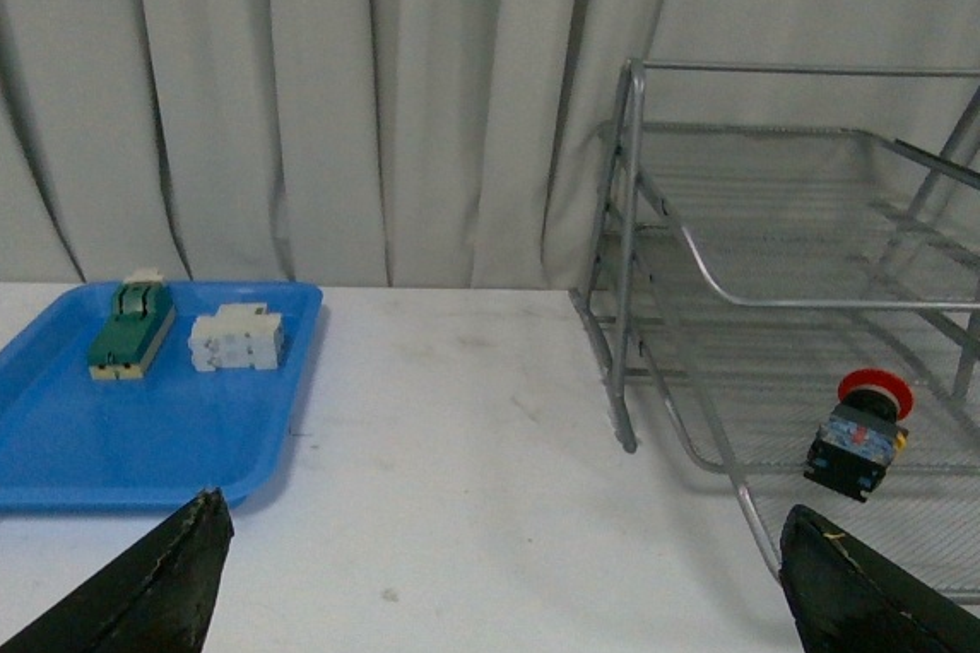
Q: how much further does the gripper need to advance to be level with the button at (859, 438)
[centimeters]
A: I'd say 20.8 cm.
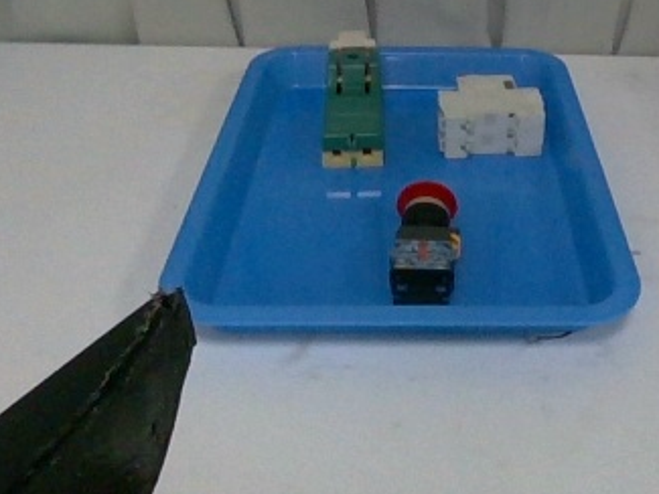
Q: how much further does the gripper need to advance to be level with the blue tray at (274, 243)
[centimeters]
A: I'd say 33.3 cm.
